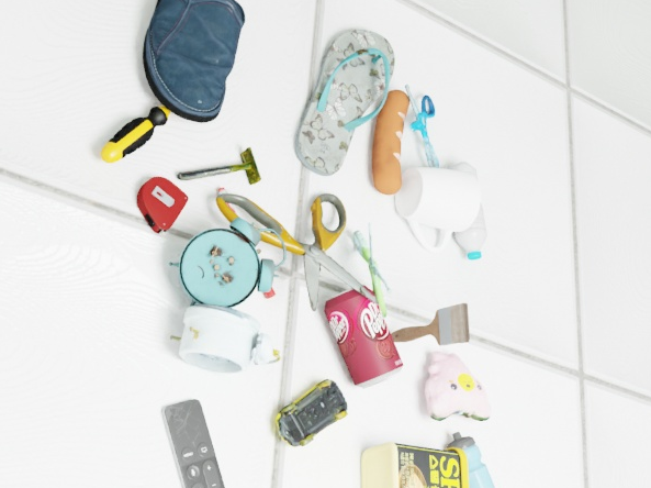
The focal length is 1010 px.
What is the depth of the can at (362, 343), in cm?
120.0
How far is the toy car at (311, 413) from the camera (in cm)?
114.1
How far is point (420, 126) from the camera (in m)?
1.396
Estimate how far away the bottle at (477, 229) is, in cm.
139.4
